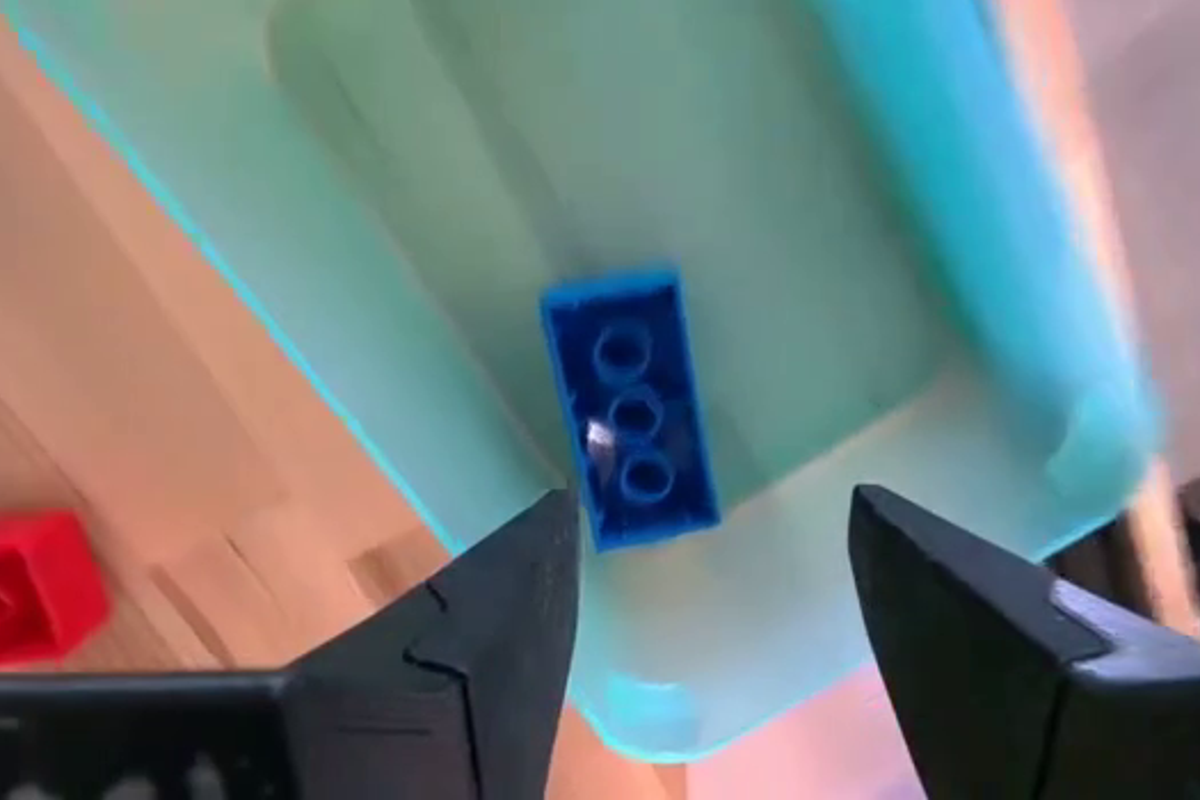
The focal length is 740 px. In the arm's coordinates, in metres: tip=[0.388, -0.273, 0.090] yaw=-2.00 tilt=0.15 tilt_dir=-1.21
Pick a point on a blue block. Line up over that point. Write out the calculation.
Blue block: pixel (632, 412)
Where the gripper would land: (666, 392)
Gap right in the picture ≈ -0.009 m
Gap up in the picture ≈ -0.005 m
Picture right, in the arm's axes = (cos(yaw), sin(yaw)) = (cos(-2.00), sin(-2.00)) = (-0.416, -0.909)
Picture up, in the arm's axes = (-sin(yaw), cos(yaw)) = (0.909, -0.416)
Move = gap right × picture right + gap up × picture up = -0.009 × (-0.416, -0.909) + (-0.005) × (0.909, -0.416) = (-0.001, 0.010) m
Goal = tip + move = (0.388, -0.273) + (-0.001, 0.010) = (0.387, -0.263) m
Distance to move = √((-0.001)² + 0.010²) = 0.010 m
Lined up already (within 0.02 m)? 0.010 < 0.02, so yes
